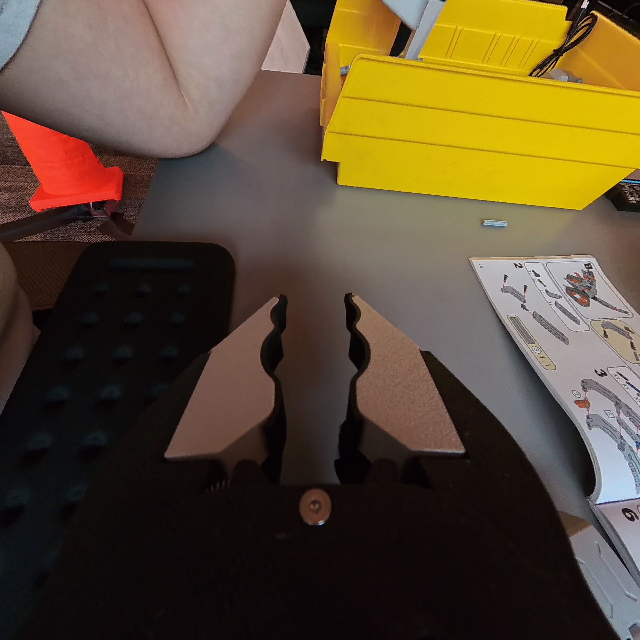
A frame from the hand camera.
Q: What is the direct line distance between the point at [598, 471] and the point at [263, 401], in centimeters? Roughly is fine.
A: ~19 centimeters
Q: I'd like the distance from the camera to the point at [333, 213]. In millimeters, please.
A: ~248 millimeters
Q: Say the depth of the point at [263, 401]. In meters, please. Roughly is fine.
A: ~0.08 meters
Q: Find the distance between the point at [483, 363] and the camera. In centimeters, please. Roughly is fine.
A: ~19 centimeters
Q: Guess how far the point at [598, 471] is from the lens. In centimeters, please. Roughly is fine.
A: ~15 centimeters
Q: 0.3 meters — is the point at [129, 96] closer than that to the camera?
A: Yes
